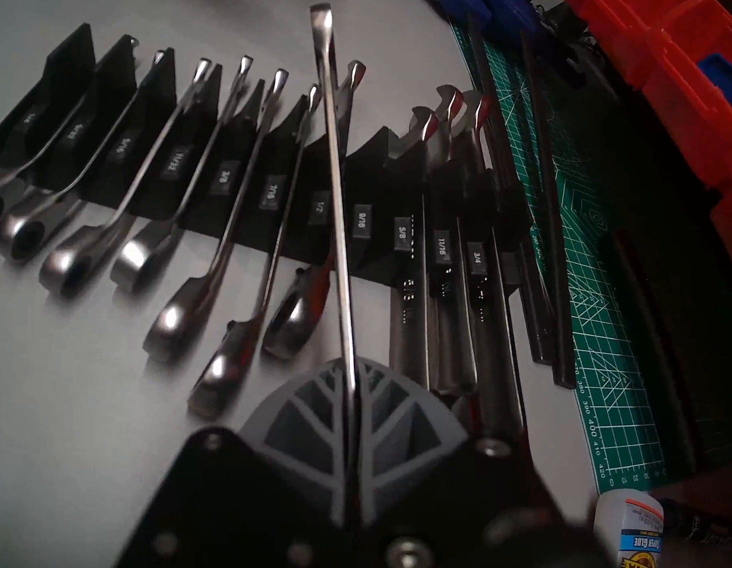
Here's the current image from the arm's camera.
the surface at (x=71, y=387) camera distance	10.7 cm
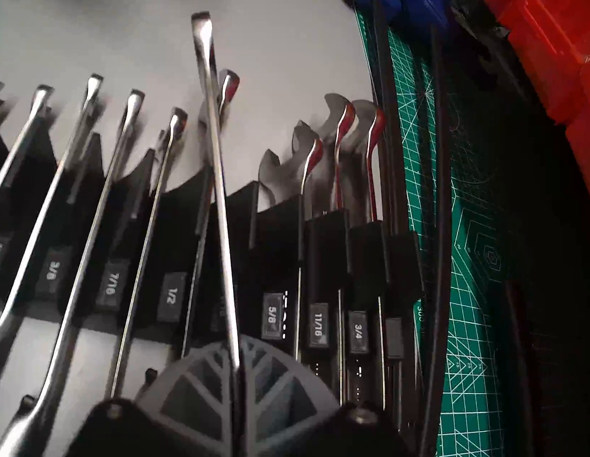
the surface at (x=180, y=191) camera distance	13.1 cm
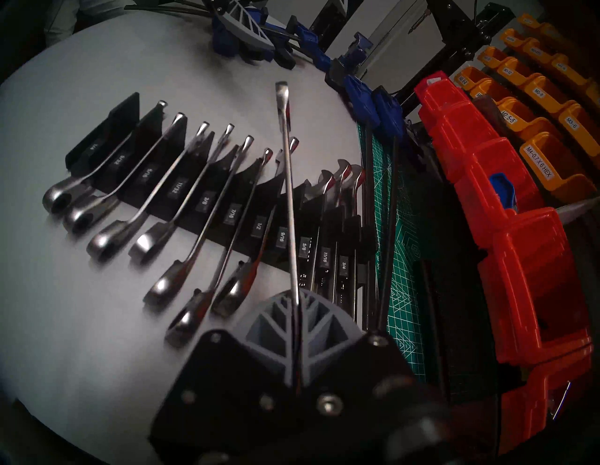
the rack @ (x=207, y=207) camera distance	13.7 cm
